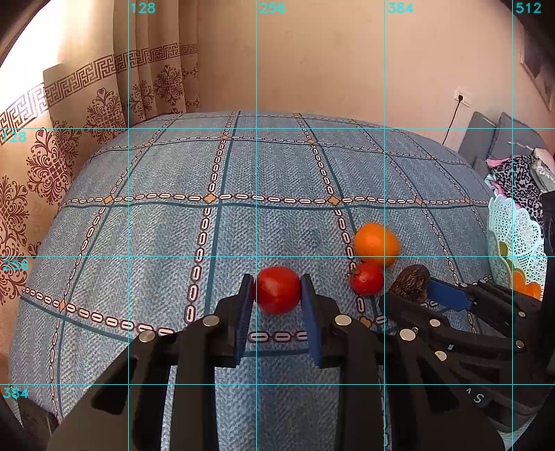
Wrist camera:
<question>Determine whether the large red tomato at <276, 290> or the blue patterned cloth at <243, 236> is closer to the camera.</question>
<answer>the large red tomato</answer>
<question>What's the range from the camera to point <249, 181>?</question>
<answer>around 22.3 cm</answer>
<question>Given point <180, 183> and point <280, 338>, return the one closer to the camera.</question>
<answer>point <280, 338></answer>
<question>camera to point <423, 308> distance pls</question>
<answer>around 10.0 cm</answer>
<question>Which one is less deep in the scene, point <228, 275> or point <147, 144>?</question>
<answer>point <228, 275></answer>
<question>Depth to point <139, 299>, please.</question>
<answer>around 12.9 cm</answer>
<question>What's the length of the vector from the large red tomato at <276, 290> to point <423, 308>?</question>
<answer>around 9.1 cm</answer>
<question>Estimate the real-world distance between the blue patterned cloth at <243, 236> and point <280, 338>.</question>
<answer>around 8.8 cm</answer>
